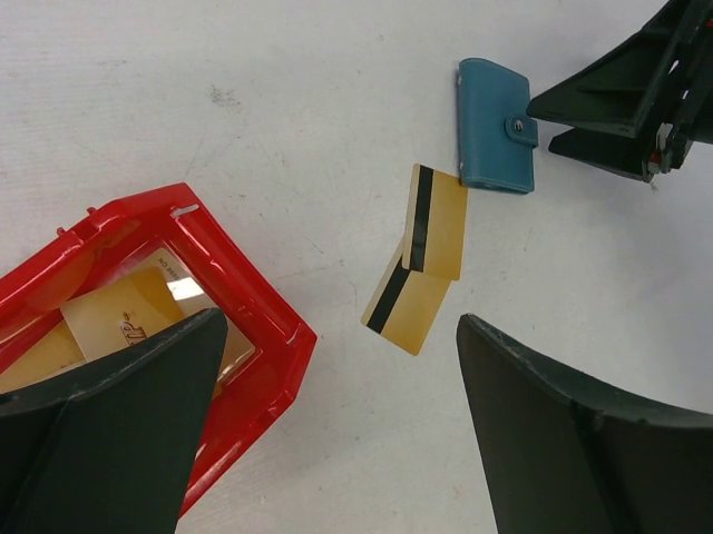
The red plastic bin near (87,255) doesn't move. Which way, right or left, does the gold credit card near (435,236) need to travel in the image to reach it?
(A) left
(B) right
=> A
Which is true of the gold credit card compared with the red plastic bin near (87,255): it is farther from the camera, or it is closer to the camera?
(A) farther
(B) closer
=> A
